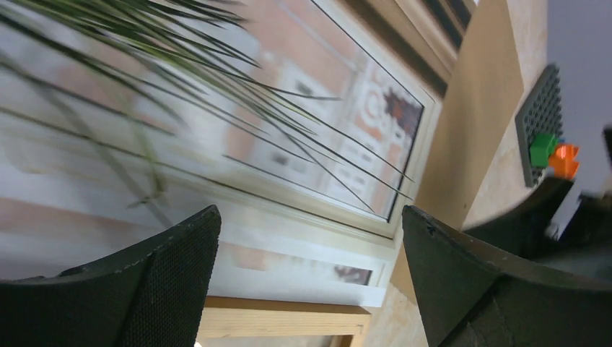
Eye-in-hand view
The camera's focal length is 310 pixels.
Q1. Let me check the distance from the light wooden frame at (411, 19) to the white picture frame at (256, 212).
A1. Roughly 18.3 cm

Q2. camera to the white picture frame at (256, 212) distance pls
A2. Roughly 17.3 cm

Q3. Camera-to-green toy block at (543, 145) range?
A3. Roughly 40.5 cm

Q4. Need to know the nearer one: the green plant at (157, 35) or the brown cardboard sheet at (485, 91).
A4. The green plant

